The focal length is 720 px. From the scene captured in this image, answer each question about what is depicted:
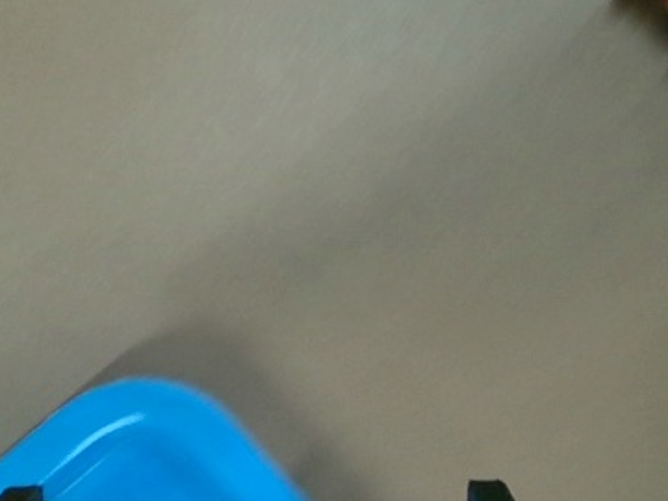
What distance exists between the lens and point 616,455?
0.961 feet

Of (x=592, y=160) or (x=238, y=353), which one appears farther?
(x=592, y=160)

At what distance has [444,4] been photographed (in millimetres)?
275

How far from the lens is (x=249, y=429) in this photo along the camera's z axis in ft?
0.849

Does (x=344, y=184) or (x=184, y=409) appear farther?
(x=344, y=184)

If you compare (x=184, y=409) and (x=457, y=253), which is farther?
(x=457, y=253)

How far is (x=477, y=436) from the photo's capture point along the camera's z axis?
11.00 inches

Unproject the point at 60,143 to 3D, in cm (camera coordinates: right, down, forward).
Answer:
(-9.5, -3.7, 24.3)

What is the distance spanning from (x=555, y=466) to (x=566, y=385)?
0.032 meters

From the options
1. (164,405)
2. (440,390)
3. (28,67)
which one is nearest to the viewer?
(164,405)

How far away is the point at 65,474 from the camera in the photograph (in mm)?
222

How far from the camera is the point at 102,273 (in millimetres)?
247

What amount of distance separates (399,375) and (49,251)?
0.440 feet

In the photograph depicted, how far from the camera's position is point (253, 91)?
0.259 meters

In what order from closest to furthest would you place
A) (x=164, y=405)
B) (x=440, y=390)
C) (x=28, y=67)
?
(x=164, y=405)
(x=28, y=67)
(x=440, y=390)

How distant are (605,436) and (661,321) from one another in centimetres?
5.2

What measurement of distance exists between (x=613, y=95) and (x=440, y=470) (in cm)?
16.3

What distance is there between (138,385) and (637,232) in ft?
0.667

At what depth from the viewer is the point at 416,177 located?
0.895 ft

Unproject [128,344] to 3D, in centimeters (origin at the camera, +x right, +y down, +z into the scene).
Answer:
(-7.2, 3.3, 24.9)

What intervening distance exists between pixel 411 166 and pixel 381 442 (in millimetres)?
104

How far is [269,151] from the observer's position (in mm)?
260

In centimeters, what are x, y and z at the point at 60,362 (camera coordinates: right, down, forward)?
(-9.4, 3.9, 24.4)
